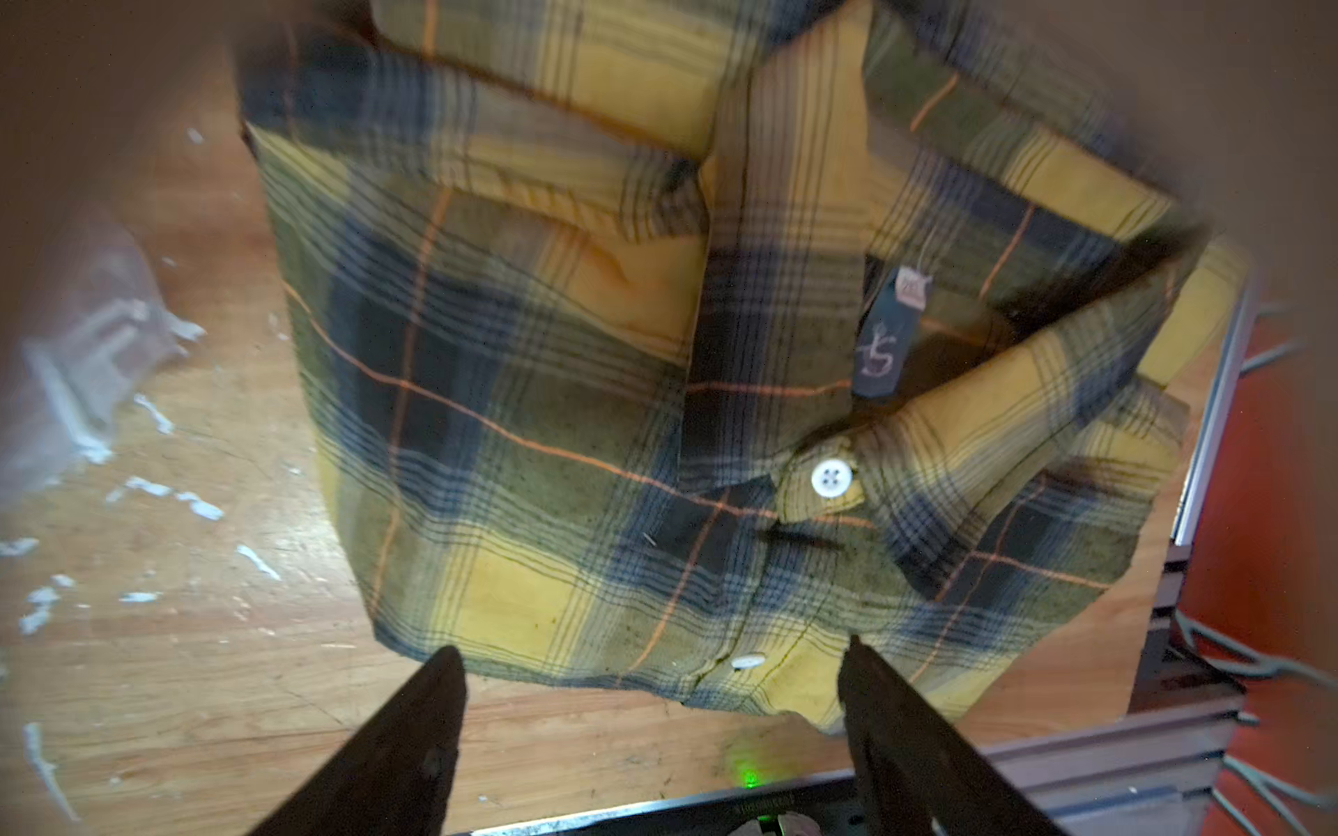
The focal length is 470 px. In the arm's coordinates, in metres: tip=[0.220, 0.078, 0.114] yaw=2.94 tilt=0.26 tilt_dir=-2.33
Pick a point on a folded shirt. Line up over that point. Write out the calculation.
Folded shirt: pixel (578, 398)
Where the gripper would land: (635, 533)
Offset right in the picture ≈ -0.016 m
Offset up in the picture ≈ 0.043 m
Picture right, in the arm's axes = (cos(yaw), sin(yaw)) = (cos(2.94), sin(2.94)) = (-0.980, 0.200)
Picture up, in the arm's axes = (-sin(yaw), cos(yaw)) = (-0.200, -0.980)
Move = offset right · picture right + offset up · picture up = -0.016 · (-0.980, 0.200) + 0.043 · (-0.200, -0.980) = (0.007, -0.045) m
Goal = tip + move = (0.220, 0.078) + (0.007, -0.045) = (0.227, 0.033) m
Length of the move = √(0.007² + (-0.045)²) = 0.046 m
Lined up before the move (within 0.02 m)? 0.046 ≥ 0.02, so no
